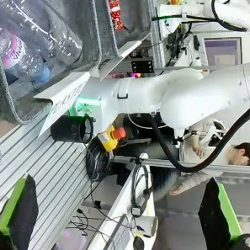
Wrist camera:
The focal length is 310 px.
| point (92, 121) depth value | 92 centimeters. |
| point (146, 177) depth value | 139 centimeters. |
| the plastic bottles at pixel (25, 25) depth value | 52 centimeters. |
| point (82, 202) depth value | 108 centimeters. |
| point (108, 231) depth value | 102 centimeters. |
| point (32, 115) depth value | 44 centimeters. |
